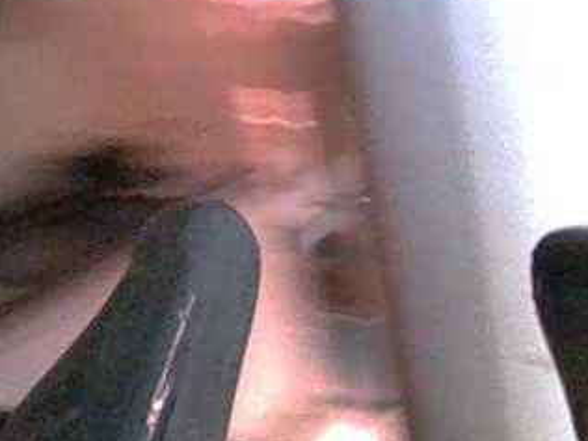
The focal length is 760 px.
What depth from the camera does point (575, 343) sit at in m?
0.089

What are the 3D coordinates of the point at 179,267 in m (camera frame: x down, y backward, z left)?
(0.005, -0.078, 0.011)

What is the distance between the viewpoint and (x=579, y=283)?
90mm

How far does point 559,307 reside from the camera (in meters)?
0.093

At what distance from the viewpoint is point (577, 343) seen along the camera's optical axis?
0.088 metres

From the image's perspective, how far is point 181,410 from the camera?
0.069m

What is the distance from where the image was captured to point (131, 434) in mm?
62

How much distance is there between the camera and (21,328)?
2.810 ft

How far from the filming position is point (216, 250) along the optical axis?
8.7cm

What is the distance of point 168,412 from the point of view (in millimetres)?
66
